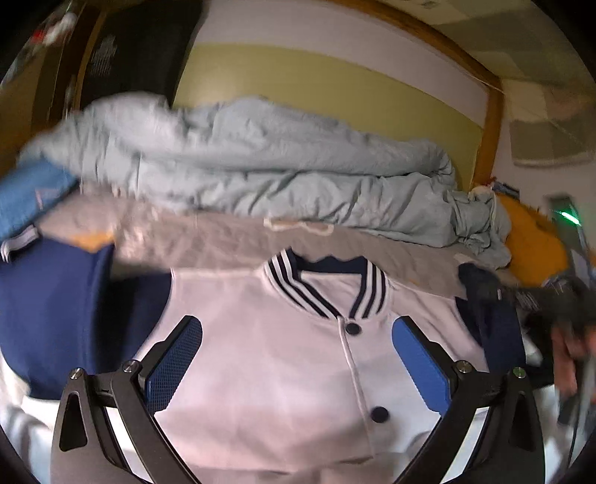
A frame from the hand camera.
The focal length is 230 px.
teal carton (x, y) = Teal carton not found.
pale blue quilt position in the image = (261, 160)
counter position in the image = Not visible.
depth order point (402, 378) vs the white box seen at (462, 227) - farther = No white box in view.
point (402, 258) camera distance = 44.9 cm.
deeper of point (269, 77) and point (268, 329) = Point (269, 77).
